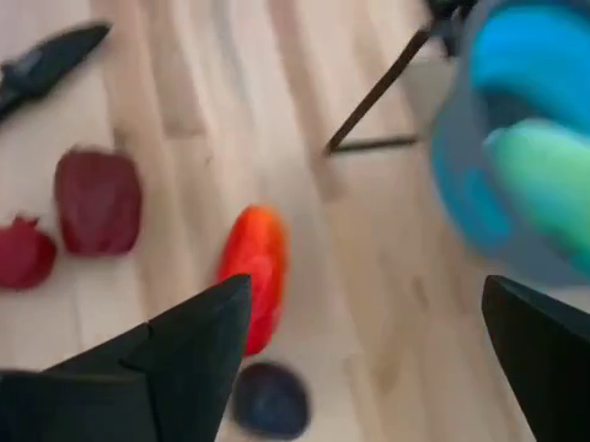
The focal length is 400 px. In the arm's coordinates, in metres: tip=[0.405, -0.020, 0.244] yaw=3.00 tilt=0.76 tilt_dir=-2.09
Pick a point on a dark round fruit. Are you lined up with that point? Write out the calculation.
Dark round fruit: at (269, 393)
Where the gripper would land if lowered straight down: (244, 339)
Error right in the image ≈ 0.014 m
Error up in the image ≈ -0.039 m
Image right, in the arm's axes = (cos(yaw), sin(yaw)) = (cos(3.00), sin(3.00)) = (-0.990, 0.141)
Image up, in the arm's axes = (-sin(yaw), cos(yaw)) = (-0.141, -0.990)
Move = error right × image right + error up × image up = 0.014 × (-0.990, 0.141) + (-0.039) × (-0.141, -0.990) = (-0.008, 0.041) m
New position = tip + move = (0.405, -0.020) + (-0.008, 0.041) = (0.397, 0.021) m
Distance to move = √((-0.008)² + 0.041²) = 0.042 m
Lined up (within 0.02 m)? 0.042 ≥ 0.02, so no
